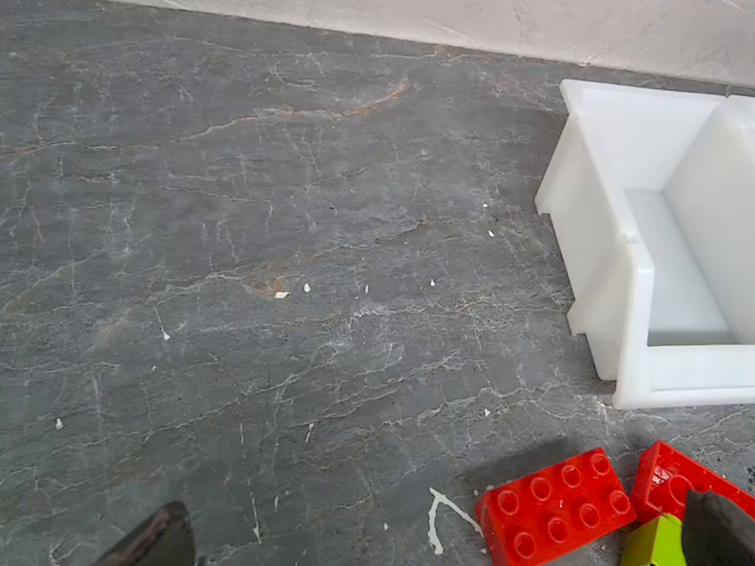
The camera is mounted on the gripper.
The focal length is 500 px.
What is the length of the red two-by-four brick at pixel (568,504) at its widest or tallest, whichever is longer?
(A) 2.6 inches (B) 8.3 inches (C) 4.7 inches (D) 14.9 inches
A

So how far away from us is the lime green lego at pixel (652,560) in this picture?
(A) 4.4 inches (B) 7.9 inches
B

